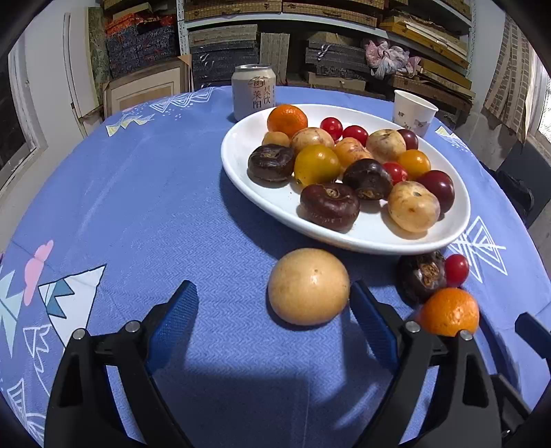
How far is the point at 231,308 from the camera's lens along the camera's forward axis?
121 mm

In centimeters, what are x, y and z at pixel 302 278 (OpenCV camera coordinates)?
(1.5, 2.5, 10.1)

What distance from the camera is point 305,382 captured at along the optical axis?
92 millimetres

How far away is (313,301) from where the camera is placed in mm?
94

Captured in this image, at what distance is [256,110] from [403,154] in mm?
205

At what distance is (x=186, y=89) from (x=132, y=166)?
1.060 m

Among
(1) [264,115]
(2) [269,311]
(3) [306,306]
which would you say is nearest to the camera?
(3) [306,306]

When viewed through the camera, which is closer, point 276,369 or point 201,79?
point 276,369

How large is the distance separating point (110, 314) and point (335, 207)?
0.176m

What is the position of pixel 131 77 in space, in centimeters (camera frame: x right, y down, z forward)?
(-85.8, -91.1, 83.2)

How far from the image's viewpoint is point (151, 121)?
0.325 metres

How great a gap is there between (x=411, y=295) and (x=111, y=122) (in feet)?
1.987

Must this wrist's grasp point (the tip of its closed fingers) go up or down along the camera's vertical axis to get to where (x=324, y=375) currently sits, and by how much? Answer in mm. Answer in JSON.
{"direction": "down", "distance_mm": 48}

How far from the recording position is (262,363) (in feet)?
0.329

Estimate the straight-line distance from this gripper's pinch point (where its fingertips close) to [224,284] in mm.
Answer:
31

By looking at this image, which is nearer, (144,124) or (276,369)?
(276,369)

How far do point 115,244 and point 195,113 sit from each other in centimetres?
29.2

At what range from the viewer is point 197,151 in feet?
0.788

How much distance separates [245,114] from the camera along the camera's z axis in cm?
27.8

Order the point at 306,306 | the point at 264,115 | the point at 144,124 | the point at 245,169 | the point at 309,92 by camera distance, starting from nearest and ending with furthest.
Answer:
the point at 306,306
the point at 245,169
the point at 264,115
the point at 144,124
the point at 309,92

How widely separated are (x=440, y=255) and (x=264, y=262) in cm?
13.5

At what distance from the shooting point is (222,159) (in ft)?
0.522

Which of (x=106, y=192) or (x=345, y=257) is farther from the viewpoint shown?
(x=106, y=192)

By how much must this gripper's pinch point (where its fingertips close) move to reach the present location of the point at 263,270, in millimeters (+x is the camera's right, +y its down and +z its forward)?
(-5, -6, 8)

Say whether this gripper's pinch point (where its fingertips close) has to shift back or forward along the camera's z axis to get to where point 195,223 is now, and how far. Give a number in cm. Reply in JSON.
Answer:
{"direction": "forward", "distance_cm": 3.4}

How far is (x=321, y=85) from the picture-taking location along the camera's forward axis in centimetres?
100.9

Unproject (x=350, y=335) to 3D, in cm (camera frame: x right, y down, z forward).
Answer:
(4.7, 6.5, 10.9)
